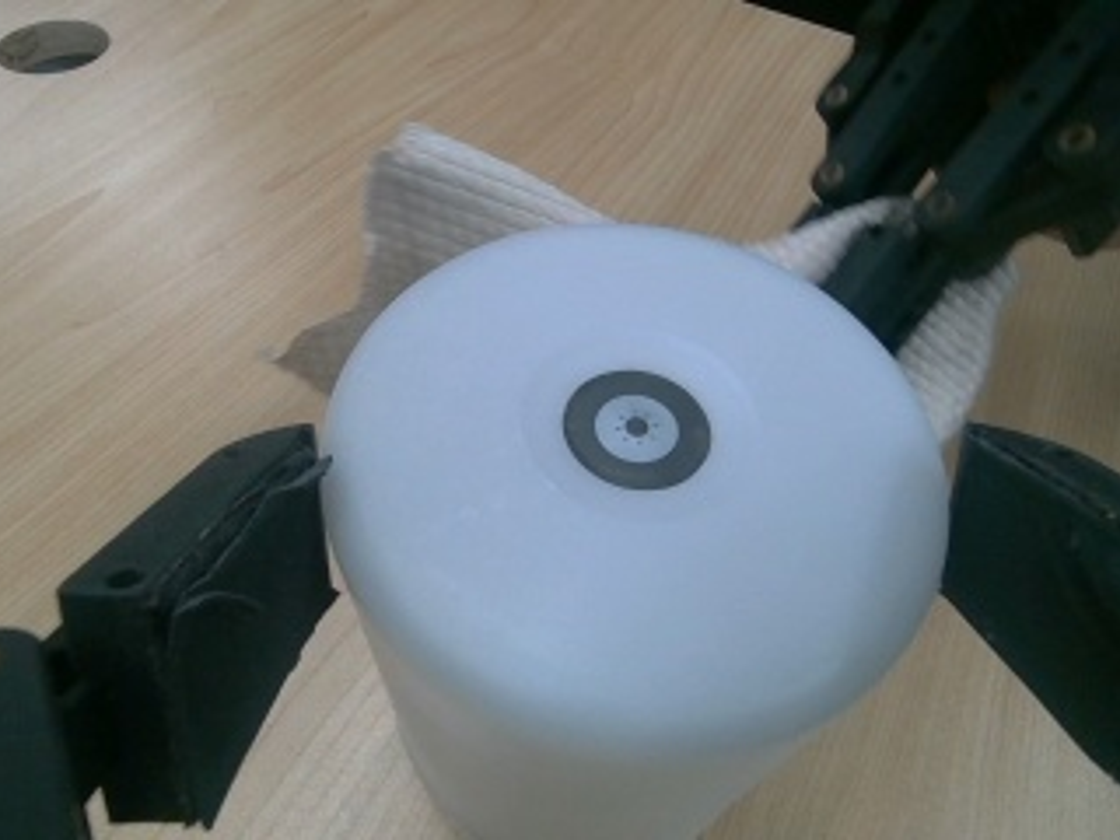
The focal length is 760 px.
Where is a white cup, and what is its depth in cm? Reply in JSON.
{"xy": [638, 488], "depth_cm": 8.0}
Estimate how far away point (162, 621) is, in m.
0.061
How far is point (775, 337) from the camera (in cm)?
9.2
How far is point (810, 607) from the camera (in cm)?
7.4
